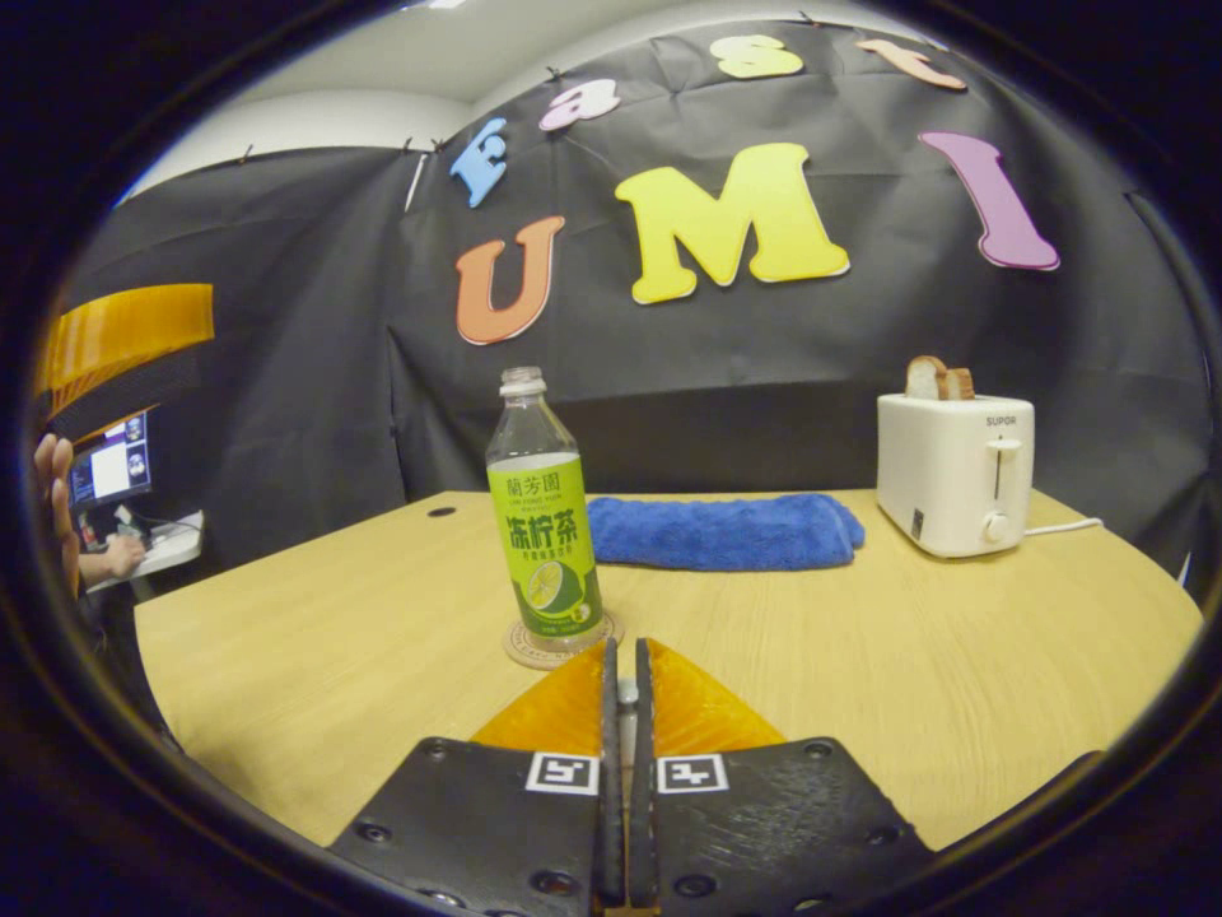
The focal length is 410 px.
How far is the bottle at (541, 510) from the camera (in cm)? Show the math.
Physical size ≈ 5.6 cm
Opposite edges: (497, 517), (585, 504)
Apparent size = √((585 - 497)² + (517 - 504)²) = 89 px
Distance from the camera = focal length · physical size / apparent size = 410 · 5.6 / 89 = 25.8 cm
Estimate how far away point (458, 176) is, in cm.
77.8
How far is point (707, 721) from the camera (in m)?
0.087
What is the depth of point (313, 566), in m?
0.442
